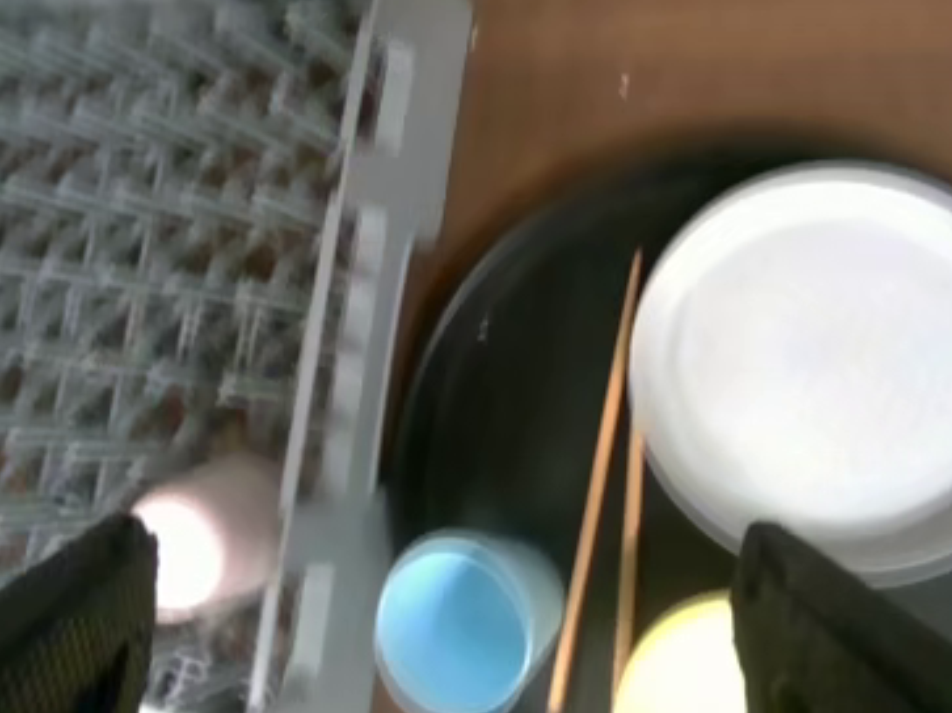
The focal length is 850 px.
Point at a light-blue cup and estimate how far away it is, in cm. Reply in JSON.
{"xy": [473, 591], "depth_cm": 41.2}
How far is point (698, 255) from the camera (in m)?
0.441
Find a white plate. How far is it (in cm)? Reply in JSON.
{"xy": [851, 344], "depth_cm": 40.8}
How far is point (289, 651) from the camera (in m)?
0.435
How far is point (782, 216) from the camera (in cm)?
43.0
